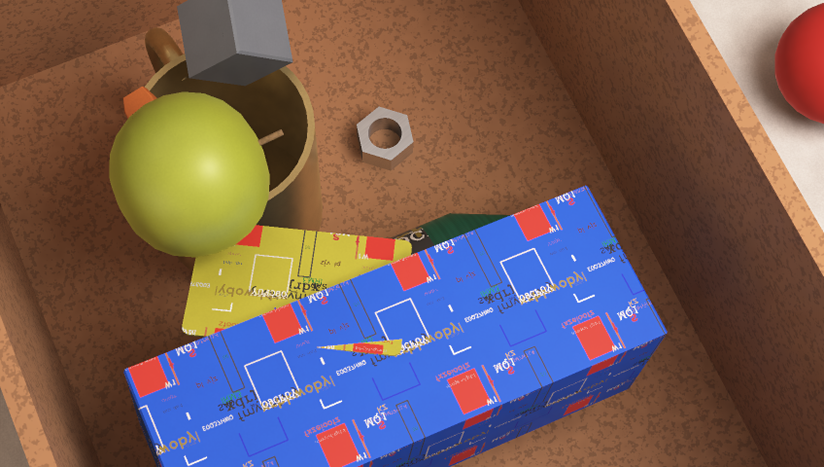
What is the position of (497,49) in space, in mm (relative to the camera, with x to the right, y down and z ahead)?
(44, -95, 776)

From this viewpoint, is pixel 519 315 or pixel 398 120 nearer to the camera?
pixel 519 315

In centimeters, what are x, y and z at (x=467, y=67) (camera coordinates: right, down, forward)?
(2.9, -8.5, 77.2)

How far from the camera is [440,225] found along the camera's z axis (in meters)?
0.69

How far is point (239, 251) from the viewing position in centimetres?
60.9

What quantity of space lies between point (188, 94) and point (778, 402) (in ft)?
0.94

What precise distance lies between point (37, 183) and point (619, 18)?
29.7 centimetres

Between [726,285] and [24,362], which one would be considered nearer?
[24,362]

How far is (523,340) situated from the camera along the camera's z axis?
0.59 meters

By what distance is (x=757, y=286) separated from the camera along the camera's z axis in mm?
627

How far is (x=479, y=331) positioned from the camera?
59.5 centimetres

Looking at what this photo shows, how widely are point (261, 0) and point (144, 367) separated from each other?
0.17 m

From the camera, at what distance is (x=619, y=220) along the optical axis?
745 mm

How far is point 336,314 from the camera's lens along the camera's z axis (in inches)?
23.33

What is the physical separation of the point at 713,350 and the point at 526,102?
15.8cm

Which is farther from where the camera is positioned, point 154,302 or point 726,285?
point 154,302

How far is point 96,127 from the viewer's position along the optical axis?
0.76 m
